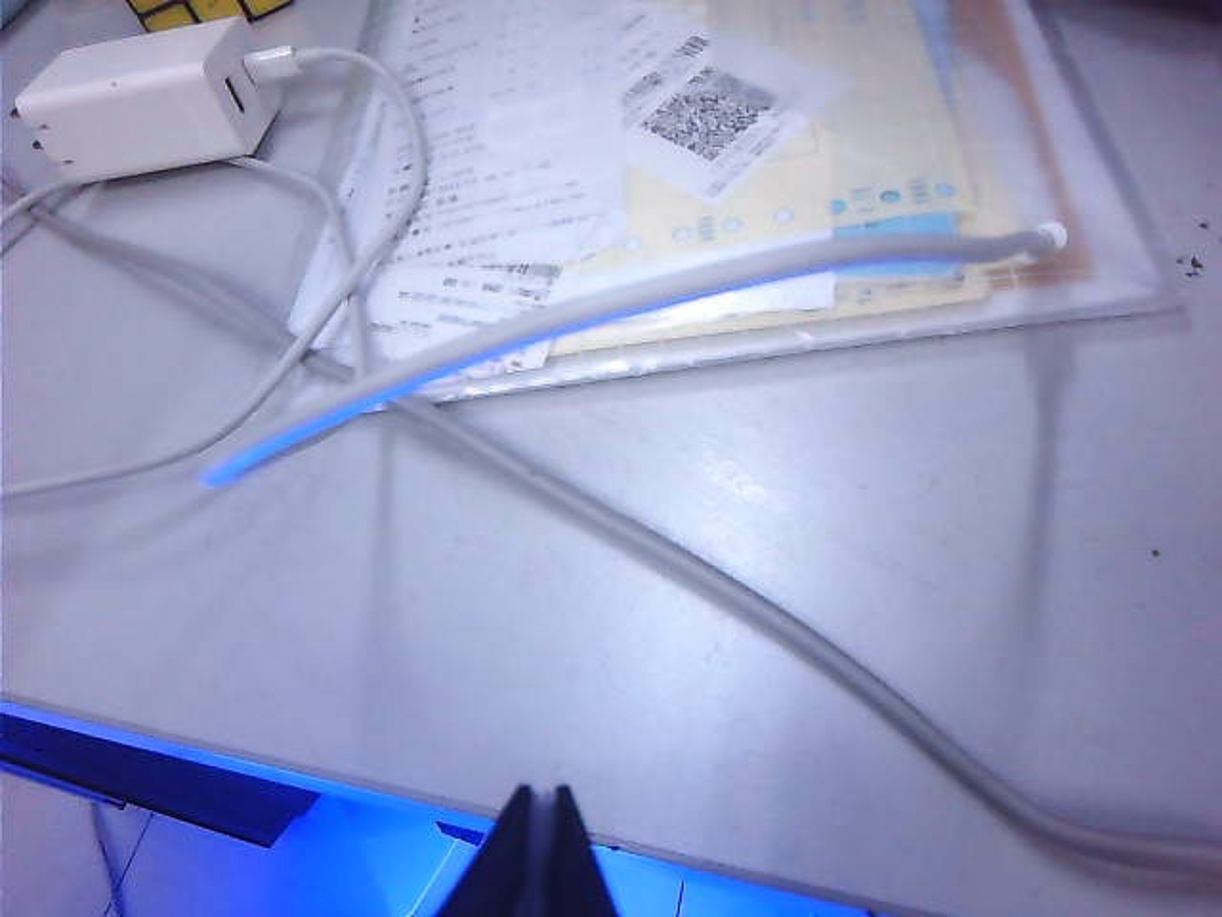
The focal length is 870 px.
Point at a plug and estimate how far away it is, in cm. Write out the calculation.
Position in the image: (159, 100)
Opposite edges: (31, 127), (254, 83)
Span in the image = √((254 − 31)² + (127 − 83)²) = 227 px
Physical span ≈ 7.4 cm
Distance from the camera = focal length × physical span / span in the image = 870 × 7.4 / 227 = 28.4 cm
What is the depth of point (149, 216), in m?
0.29
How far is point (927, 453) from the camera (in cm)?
18.5
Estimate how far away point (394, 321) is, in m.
0.23
